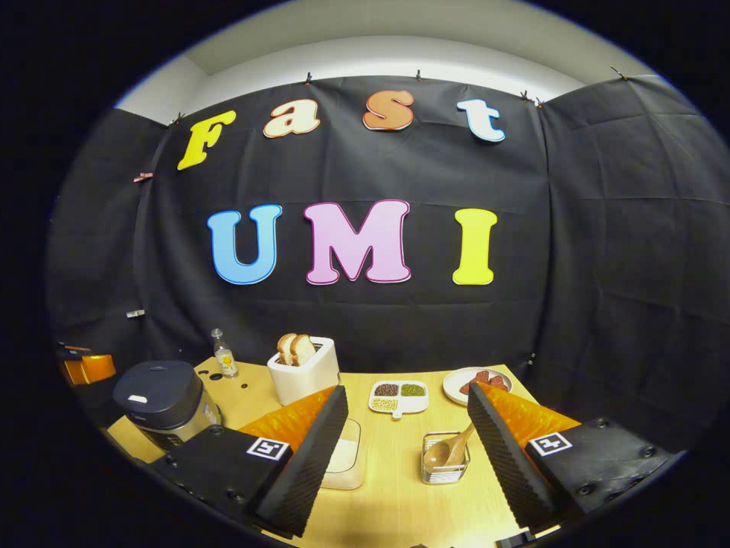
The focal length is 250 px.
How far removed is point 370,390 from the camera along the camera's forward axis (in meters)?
0.637

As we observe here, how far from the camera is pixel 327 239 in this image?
80.6 centimetres

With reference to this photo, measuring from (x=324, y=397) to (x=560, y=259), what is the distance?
102.4 cm

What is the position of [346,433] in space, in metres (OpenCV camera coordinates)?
(-0.062, 0.412, 0.447)

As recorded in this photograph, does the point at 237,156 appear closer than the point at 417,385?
No

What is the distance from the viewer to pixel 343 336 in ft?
2.739

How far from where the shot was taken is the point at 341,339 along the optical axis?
836 mm

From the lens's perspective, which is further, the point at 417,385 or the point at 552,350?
the point at 552,350

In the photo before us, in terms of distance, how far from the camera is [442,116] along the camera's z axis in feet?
2.484

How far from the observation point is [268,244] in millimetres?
815

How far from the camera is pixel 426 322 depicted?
2.686 feet

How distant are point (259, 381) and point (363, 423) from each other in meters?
0.401

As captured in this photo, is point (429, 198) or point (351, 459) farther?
point (429, 198)

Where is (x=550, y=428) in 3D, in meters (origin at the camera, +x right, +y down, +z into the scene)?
(0.075, 0.076, 0.059)

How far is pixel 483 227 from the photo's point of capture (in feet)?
2.576

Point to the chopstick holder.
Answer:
(445, 477)

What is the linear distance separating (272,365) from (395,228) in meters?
0.599

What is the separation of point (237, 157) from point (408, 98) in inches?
29.29
